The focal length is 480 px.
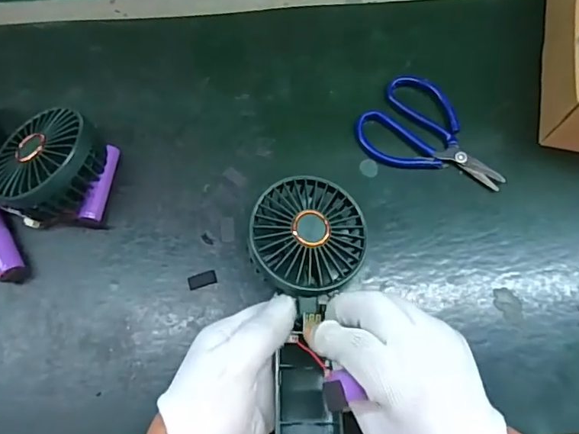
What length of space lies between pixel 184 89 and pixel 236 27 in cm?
8.2

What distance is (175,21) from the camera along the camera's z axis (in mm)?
456

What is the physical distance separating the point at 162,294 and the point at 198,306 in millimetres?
31

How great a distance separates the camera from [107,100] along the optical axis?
43.4cm

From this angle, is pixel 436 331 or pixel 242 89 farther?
pixel 242 89

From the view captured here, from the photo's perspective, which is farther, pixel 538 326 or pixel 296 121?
pixel 296 121

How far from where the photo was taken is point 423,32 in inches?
18.06

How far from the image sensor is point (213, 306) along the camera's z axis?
1.252 feet

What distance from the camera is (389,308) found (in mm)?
304

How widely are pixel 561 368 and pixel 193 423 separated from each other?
26.4 cm

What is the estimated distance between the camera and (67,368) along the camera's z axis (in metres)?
0.36

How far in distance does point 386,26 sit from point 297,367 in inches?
12.83

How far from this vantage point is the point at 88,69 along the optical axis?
17.53 inches

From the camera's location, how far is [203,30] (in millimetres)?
451

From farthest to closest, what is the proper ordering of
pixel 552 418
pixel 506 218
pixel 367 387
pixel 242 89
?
pixel 242 89
pixel 506 218
pixel 552 418
pixel 367 387

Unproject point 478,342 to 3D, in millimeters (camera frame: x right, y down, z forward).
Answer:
(141, 92, 371)

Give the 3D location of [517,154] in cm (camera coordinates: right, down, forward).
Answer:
(19.6, -5.5, 41.4)

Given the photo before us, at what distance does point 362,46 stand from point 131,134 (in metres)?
0.23

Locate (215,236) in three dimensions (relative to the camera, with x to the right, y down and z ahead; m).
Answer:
(-0.061, 0.015, 0.398)

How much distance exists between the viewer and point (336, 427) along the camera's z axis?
12.95 inches

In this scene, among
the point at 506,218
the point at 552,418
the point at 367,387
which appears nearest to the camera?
the point at 367,387

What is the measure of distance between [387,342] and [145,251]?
20.6cm

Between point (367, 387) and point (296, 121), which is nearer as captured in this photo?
point (367, 387)
